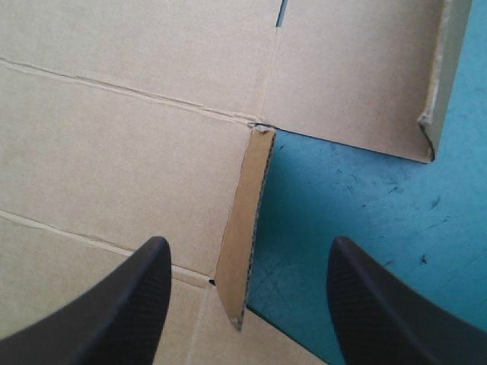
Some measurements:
Question: Find how much the box at [142, 110] is above or below the end effector axis, per the wrist camera. I need it in m. Roughly is fine. Answer in JSON. Positive means up.
Answer: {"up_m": 0.02}

Question: What direction, left or right, puts the gripper in line with the box at [142, 110]? Answer in JSON.
Answer: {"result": "left"}

